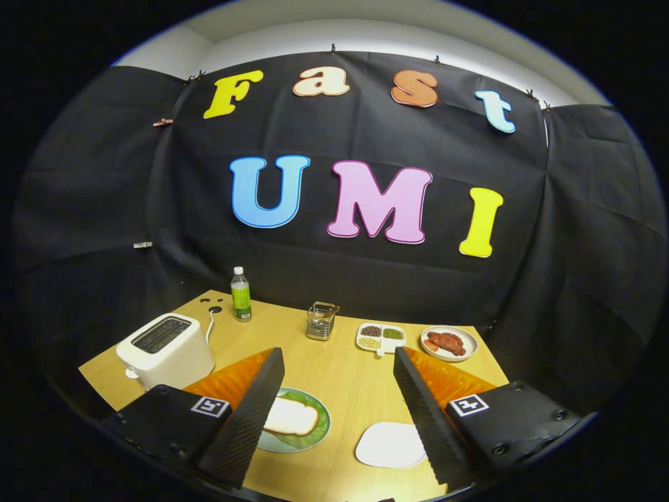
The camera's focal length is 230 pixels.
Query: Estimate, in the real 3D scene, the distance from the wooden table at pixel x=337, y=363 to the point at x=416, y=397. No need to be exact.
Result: Roughly 535 millimetres.
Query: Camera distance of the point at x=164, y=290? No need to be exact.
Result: I'd estimate 964 millimetres.
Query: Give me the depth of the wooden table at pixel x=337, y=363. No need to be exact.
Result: Approximately 548 millimetres.
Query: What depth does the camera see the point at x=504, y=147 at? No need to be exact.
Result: Its depth is about 657 millimetres.
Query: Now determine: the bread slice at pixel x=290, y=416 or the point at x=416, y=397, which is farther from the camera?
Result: The bread slice at pixel x=290, y=416 is further.
